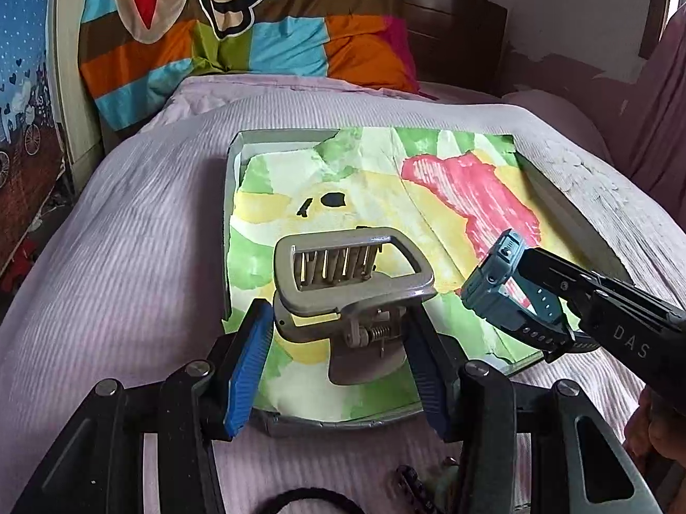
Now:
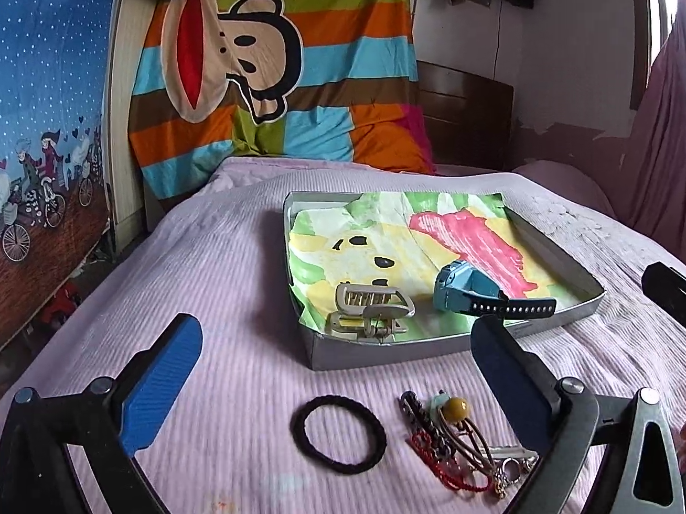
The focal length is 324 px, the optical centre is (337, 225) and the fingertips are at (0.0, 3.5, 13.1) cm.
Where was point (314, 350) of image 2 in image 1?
[271, 427]
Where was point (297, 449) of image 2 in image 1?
out of view
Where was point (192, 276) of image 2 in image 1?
[97, 289]
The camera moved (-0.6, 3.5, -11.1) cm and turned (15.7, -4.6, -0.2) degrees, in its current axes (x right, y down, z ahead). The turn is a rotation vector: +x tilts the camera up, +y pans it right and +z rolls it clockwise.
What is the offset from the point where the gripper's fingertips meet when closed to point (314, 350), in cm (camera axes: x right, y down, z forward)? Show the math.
Same point in image 1: (271, 427)
Lens distortion: too large to triangulate
Depth by eye ≈ 20.4 cm
Right of the camera ≈ -1.5 cm
Down from the camera ≈ 8.3 cm
Offset = (right, down, depth) − fingertips = (-1.5, 8.3, 20.4) − (0.0, 3.5, 13.1) = (-1.5, 4.8, 7.3) cm
Is that point where the fingertips would close? no
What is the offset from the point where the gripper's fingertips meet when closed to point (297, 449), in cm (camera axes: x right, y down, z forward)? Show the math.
Same point in image 1: out of view, so can't triangulate
Depth by eye ≈ 14.6 cm
Right of the camera ≈ -2.2 cm
Down from the camera ≈ 12.3 cm
Offset = (right, down, depth) − fingertips = (-2.2, 12.3, 14.6) − (0.0, 3.5, 13.1) = (-2.2, 8.8, 1.5) cm
Is that point where the fingertips would close? no
